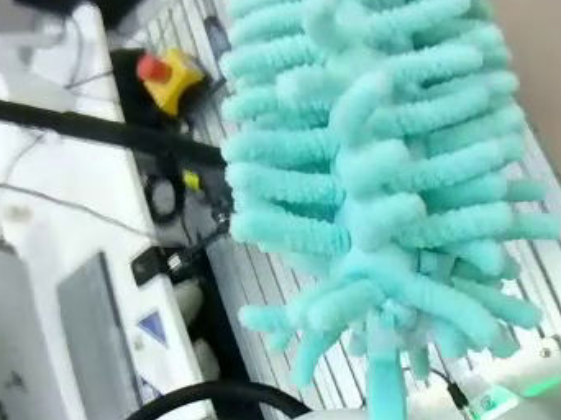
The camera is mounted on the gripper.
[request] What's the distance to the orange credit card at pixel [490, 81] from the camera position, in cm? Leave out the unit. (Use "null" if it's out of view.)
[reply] null
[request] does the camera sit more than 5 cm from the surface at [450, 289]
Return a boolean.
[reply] True
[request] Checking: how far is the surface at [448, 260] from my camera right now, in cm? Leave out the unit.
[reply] 12.1
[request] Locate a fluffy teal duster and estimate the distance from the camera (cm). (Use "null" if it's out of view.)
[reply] [361, 130], 11.9 cm
